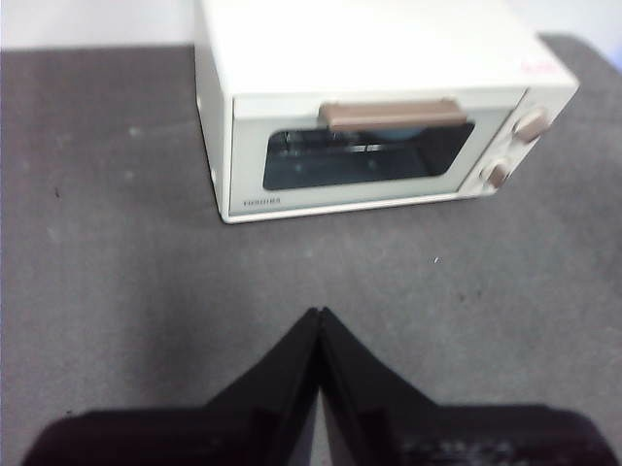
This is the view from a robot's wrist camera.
Pixel [451, 338] is how far from the camera? Report lengths in centimetres. Digits only.
=> 48.8
Which is nearer to the camera, would you say: pixel [17, 387] or pixel [484, 259]?
=> pixel [17, 387]
Depth estimate for pixel [132, 400], please. Report lengths in centimetres. Digits only.
=> 38.8
Which is closer: pixel [362, 88], pixel [351, 184]?
=> pixel [362, 88]
Depth reading at pixel [175, 306]? Report lengths in centimetres. Digits only.
=> 44.6
How far apart, point to point, are pixel [484, 259] and pixel [175, 306]? Report lengths in centimetres. Digits only.
=> 37.6
